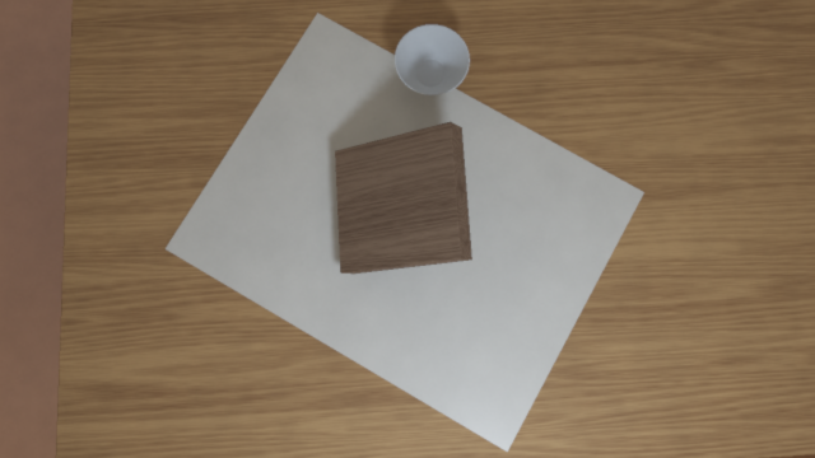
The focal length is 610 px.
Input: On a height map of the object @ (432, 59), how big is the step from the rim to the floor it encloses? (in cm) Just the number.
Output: 4.8
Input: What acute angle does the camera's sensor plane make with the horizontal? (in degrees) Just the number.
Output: 9
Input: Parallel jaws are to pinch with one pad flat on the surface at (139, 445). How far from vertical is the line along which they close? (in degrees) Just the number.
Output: 0
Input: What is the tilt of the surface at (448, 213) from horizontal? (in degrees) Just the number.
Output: 33
